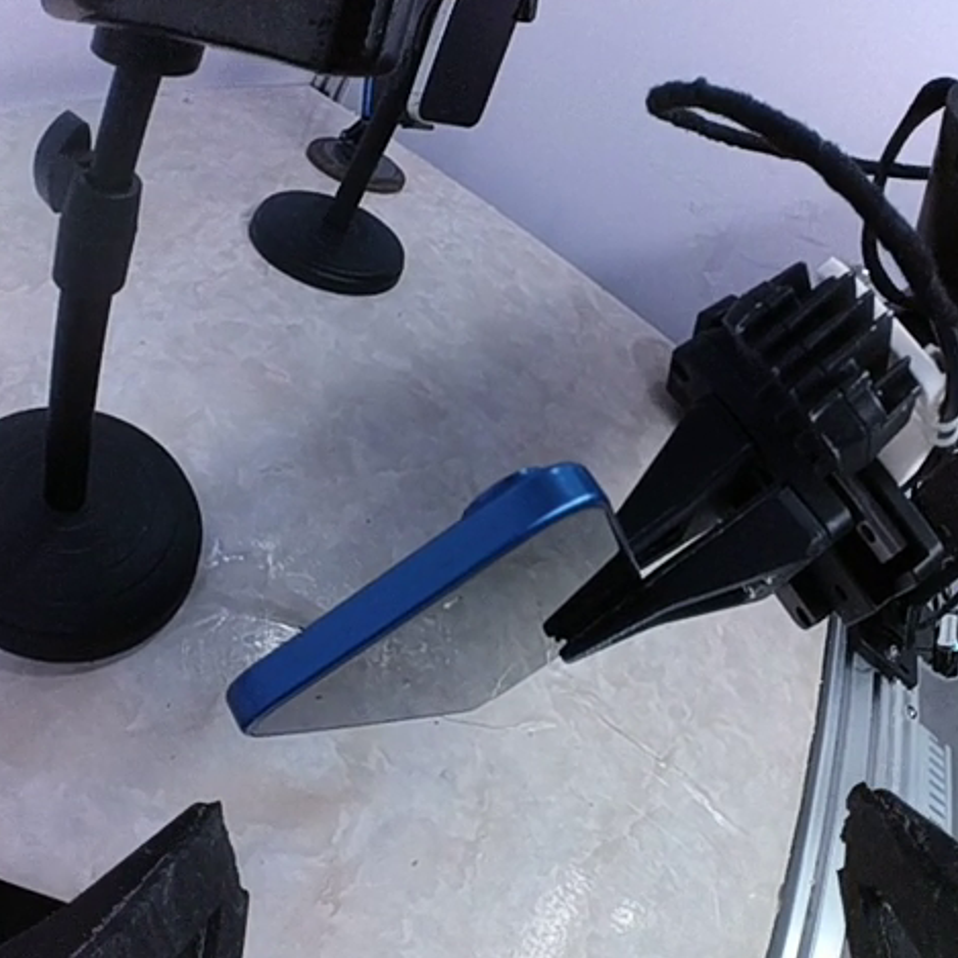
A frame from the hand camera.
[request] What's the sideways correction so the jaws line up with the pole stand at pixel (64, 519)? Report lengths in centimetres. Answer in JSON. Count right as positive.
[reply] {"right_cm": -16.8}
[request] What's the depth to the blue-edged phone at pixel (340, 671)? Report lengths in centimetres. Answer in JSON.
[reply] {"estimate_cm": 10.1}
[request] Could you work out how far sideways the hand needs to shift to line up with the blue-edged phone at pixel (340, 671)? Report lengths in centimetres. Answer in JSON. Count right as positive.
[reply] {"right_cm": -2.9}
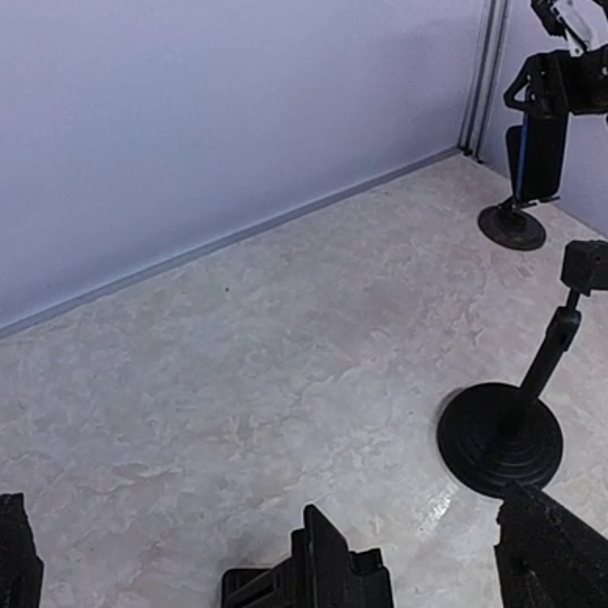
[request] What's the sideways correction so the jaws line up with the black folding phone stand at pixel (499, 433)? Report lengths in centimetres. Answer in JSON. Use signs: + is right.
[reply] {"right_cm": 19.7}
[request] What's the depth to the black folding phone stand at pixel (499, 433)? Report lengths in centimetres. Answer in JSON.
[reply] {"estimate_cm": 40.9}
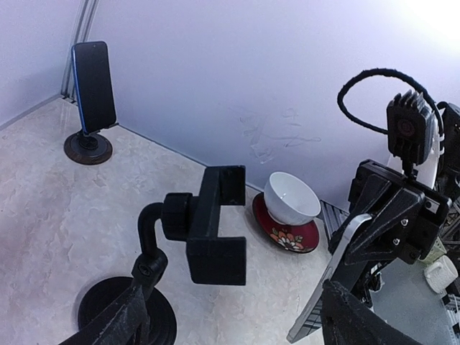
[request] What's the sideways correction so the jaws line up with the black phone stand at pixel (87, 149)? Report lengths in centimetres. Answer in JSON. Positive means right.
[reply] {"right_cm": -25.5}
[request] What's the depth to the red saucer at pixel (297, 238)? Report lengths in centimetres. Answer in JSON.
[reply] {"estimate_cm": 48.0}
